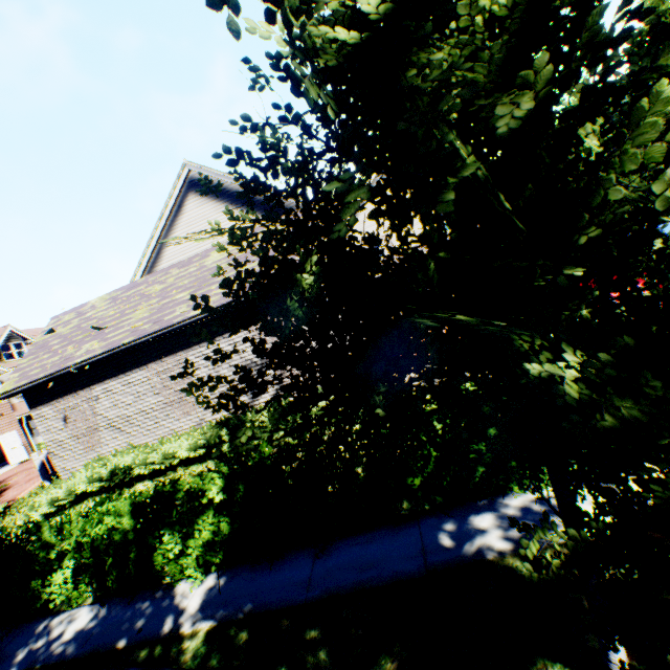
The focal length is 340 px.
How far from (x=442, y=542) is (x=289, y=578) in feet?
7.99

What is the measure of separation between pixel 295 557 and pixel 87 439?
8503 millimetres

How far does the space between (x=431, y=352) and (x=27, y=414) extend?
3436 cm

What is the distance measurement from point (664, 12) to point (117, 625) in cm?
977

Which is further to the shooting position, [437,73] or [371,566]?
[371,566]

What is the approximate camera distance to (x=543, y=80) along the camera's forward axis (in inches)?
48.8

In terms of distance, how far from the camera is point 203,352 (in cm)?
962

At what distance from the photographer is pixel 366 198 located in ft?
4.50

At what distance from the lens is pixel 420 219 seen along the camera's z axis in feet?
4.73

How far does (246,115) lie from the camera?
6.42ft

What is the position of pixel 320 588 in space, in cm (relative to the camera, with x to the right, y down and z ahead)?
(-20, 364, 481)

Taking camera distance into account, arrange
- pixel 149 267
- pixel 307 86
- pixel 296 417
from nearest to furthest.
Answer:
pixel 307 86
pixel 296 417
pixel 149 267

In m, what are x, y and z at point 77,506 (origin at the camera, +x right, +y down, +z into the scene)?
(-7.42, 4.94, 9.67)

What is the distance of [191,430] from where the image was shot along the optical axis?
9.70 meters

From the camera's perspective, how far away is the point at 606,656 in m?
2.63

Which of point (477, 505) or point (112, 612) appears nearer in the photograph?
point (477, 505)

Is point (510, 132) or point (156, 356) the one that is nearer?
point (510, 132)

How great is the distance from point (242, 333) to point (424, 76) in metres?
8.43

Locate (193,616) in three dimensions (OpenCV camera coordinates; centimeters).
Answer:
(-221, 438, 521)

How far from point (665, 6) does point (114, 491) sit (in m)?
27.0

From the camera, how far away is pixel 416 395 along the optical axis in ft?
4.89

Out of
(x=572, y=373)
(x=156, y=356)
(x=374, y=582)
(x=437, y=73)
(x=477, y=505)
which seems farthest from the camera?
(x=156, y=356)

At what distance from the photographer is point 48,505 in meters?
9.99
